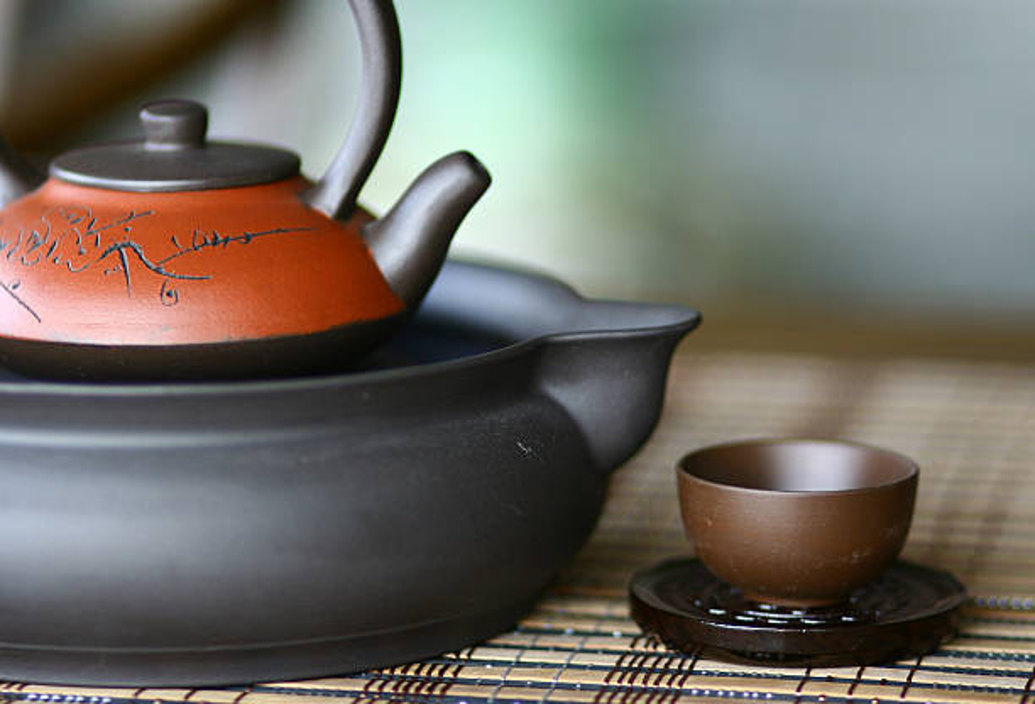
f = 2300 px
(1) Next, the distance between the cup interior near (799, 466) and the teapot spout near (425, 224).
A. 8 cm B. 12 cm C. 6 cm D. 4 cm
Solution: B.
(2) I want to know how far the surface at (88, 501) is from the camera.
A. 102 cm B. 53 cm
Solution: B.
(3) Please give distance of the wooden saucer near (799, 630) from the brown tea cup near (797, 515).
A. 3 cm B. 5 cm C. 19 cm D. 10 cm
Solution: A.
